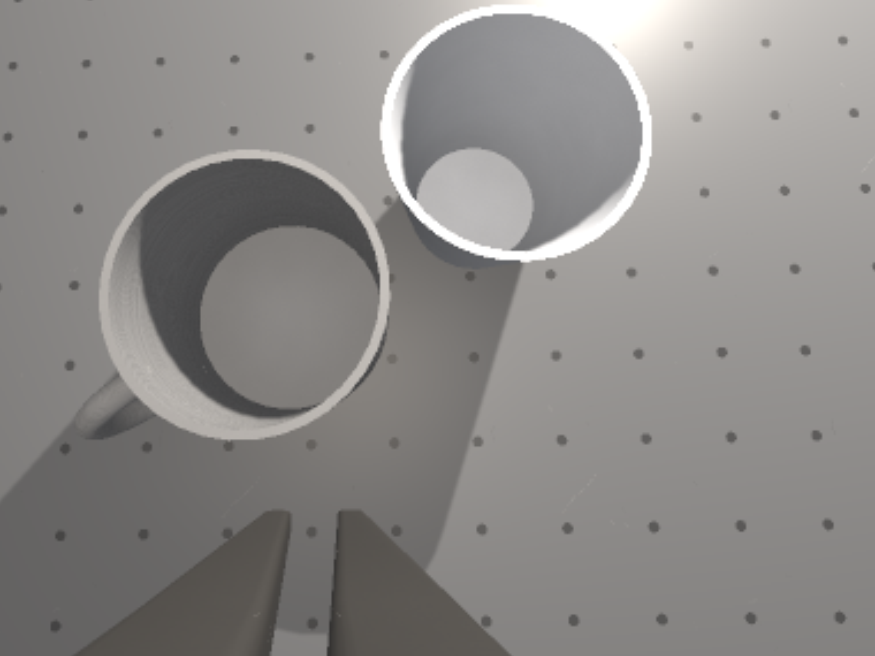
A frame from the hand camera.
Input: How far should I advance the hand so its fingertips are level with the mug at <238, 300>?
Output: 18.5 cm.
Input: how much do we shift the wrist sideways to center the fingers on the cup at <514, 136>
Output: Right 7.7 cm.
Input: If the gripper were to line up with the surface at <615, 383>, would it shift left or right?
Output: Right.
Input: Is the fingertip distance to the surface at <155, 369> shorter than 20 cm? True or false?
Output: True.
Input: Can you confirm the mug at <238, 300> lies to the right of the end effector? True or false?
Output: False.
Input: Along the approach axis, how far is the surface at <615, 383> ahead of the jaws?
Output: 16.9 cm.
